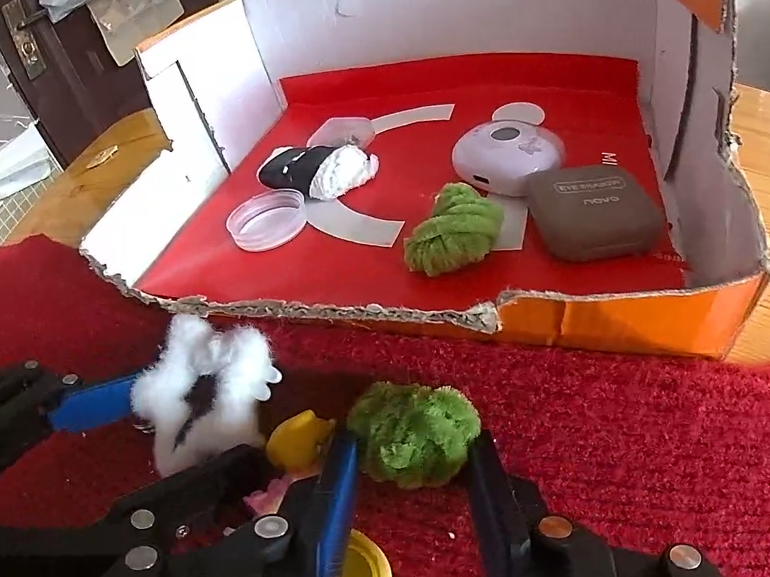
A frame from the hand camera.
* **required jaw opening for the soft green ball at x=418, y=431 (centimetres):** 3
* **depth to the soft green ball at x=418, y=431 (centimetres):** 11
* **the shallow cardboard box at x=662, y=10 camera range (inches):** 6
